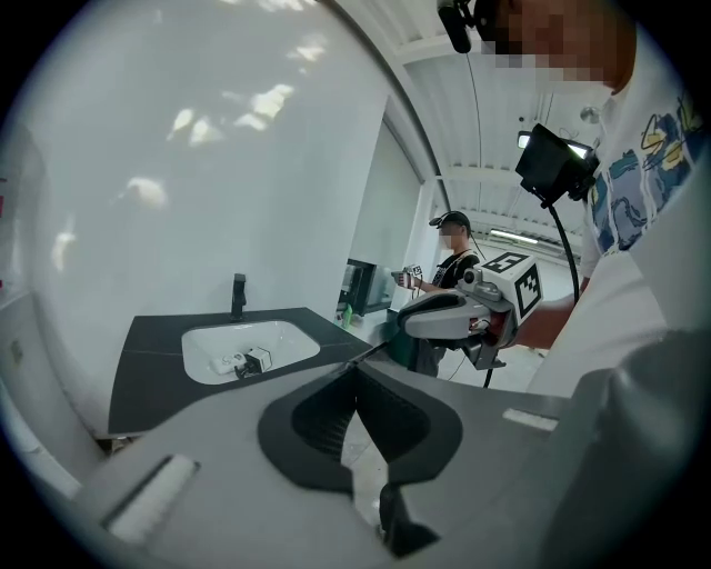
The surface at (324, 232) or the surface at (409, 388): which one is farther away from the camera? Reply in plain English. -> Of the surface at (324, 232) and the surface at (409, 388), the camera is farther from the surface at (324, 232).
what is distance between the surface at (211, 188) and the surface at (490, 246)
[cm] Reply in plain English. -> The surface at (211, 188) and the surface at (490, 246) sit about 507.2 centimetres from each other.
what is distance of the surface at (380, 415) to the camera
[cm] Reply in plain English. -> The depth at the surface at (380, 415) is 7.7 centimetres.
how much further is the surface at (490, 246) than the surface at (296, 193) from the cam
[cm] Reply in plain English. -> Relative to the surface at (296, 193), the surface at (490, 246) is further back by 285.5 centimetres.
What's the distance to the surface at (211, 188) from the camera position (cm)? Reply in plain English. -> The surface at (211, 188) sits 44.3 centimetres from the camera.
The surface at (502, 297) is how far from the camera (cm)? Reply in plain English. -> From the lens, the surface at (502, 297) is about 16.7 centimetres away.
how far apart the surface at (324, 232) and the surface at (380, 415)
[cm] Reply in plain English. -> In the real scene, the surface at (324, 232) and the surface at (380, 415) are separated by 91.7 centimetres, point to point.
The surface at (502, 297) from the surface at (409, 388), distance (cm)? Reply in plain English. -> Going straight from the surface at (502, 297) to the surface at (409, 388) covers 18.5 centimetres.
